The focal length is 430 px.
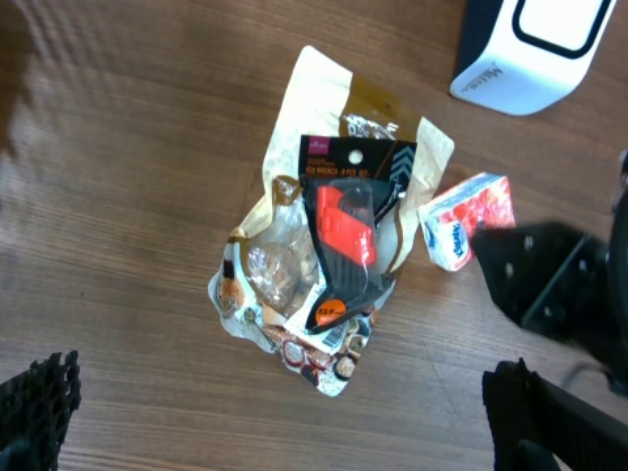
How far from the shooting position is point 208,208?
30.7 cm

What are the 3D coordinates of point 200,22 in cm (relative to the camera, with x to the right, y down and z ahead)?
(-8.5, -15.9, 31.1)

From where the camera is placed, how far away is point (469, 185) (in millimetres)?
351

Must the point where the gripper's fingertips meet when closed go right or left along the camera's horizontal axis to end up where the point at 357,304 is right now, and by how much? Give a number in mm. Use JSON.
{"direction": "right", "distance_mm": 37}

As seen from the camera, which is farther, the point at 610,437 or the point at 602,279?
the point at 602,279

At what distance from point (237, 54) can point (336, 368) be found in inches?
9.86

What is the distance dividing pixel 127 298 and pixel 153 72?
0.164m

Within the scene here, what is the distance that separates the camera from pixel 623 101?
44.0 centimetres

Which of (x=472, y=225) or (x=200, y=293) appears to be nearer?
(x=200, y=293)

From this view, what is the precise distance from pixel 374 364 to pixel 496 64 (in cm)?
24.7

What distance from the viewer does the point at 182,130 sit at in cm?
30.3

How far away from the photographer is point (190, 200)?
30.3 centimetres

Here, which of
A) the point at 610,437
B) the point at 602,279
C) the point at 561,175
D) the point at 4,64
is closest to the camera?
the point at 610,437

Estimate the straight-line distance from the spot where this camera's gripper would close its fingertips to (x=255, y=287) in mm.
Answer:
194

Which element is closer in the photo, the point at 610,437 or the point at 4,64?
the point at 610,437

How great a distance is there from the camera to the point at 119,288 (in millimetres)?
286

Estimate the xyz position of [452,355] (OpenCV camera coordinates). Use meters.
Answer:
(0.115, 0.101, 0.367)

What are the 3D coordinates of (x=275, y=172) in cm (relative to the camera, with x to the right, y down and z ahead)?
(-2.9, -4.6, 30.8)

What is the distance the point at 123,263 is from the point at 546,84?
1.132ft

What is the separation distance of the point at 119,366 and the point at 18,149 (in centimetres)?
16.3

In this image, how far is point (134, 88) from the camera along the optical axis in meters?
0.294

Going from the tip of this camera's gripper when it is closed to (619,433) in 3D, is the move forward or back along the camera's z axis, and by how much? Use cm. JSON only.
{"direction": "back", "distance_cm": 2.8}

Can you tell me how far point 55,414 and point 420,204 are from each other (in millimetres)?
315

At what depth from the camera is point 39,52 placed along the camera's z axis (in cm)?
27.5

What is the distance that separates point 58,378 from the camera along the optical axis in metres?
0.087

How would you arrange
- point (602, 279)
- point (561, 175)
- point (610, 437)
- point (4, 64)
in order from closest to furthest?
point (610, 437), point (602, 279), point (4, 64), point (561, 175)

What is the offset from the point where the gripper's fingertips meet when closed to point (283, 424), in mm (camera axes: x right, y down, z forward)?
(-14, 109, 224)
